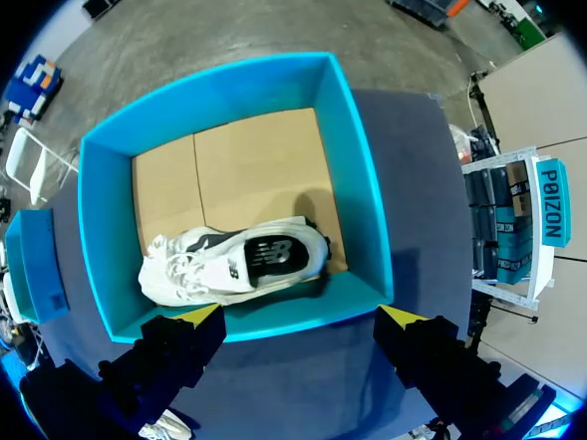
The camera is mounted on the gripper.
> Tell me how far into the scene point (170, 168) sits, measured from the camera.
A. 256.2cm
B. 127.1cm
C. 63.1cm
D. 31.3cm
D.
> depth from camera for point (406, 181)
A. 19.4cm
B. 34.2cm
B.
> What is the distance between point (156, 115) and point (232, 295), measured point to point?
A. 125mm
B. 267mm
B.
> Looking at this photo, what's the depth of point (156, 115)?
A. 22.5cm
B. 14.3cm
A.
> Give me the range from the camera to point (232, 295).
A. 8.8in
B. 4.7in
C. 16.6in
A.
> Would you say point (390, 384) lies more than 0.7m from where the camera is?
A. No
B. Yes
A.
